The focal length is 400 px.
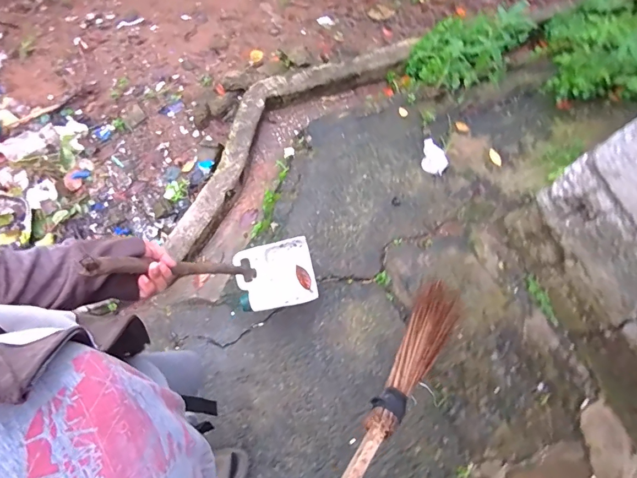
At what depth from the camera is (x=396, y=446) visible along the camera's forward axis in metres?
1.242

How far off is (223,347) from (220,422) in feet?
0.764

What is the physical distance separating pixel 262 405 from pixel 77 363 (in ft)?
3.636

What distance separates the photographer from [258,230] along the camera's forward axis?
1.547 meters

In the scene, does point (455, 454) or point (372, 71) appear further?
point (372, 71)

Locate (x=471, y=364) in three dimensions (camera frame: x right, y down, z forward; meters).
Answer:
(0.502, 0.415, 1.359)

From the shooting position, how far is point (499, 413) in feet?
4.293

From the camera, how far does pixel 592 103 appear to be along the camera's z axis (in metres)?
1.940

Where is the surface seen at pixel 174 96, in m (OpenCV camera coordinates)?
(-0.681, -0.671, 1.867)

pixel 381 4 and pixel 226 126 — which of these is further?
pixel 381 4

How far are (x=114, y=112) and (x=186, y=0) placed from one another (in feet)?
2.781

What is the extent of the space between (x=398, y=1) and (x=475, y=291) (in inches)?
66.46

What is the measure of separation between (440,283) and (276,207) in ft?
2.349

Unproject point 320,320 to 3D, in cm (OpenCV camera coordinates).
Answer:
(0.6, 27.8, 137.7)

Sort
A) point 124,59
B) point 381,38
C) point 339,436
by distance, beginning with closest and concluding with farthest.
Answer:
point 339,436 → point 124,59 → point 381,38

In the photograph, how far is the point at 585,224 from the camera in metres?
1.223

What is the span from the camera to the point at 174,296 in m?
1.456

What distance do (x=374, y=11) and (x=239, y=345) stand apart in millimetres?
1902

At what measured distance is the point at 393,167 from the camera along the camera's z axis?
5.402ft

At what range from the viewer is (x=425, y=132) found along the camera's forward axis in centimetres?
172.6

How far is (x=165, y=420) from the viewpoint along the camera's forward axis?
1.076 feet

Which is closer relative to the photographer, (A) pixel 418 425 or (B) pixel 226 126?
(A) pixel 418 425

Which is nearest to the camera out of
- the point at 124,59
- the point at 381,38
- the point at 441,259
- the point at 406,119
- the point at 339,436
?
the point at 339,436
